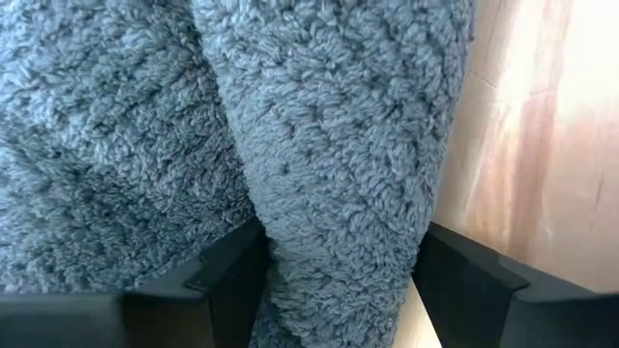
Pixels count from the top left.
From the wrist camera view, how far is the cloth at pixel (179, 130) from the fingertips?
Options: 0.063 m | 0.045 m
0.063 m
